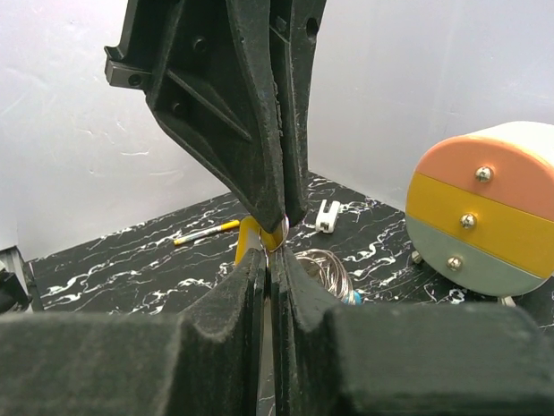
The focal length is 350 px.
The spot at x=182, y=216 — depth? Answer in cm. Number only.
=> 79.8
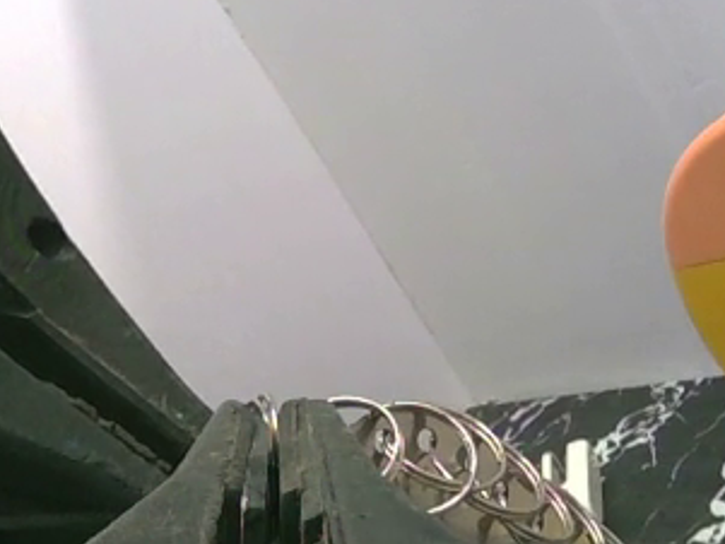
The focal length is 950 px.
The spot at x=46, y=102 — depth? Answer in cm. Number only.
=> 87.5
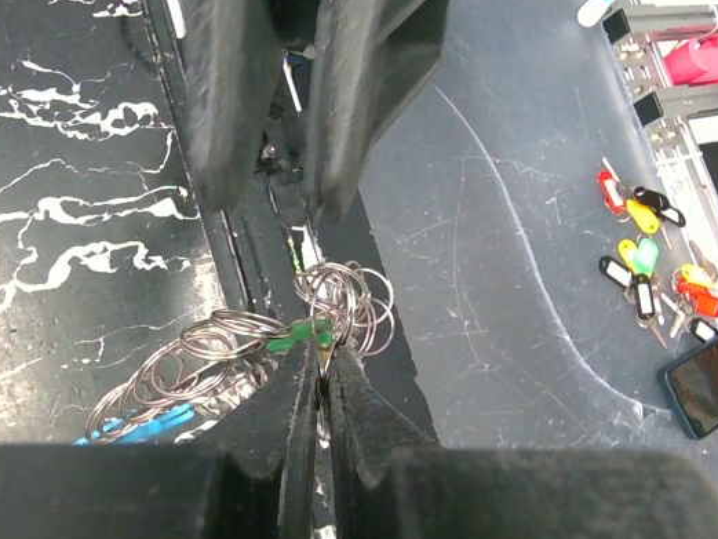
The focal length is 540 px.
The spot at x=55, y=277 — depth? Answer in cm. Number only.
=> 35.6
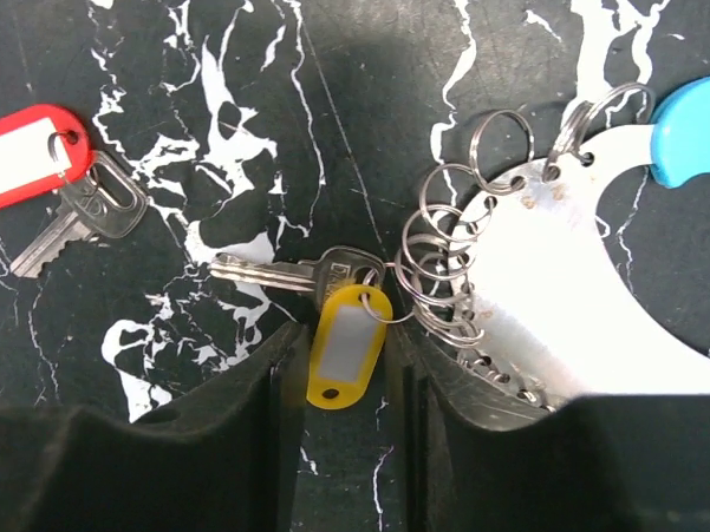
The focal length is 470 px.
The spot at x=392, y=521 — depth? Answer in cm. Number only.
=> 18.2
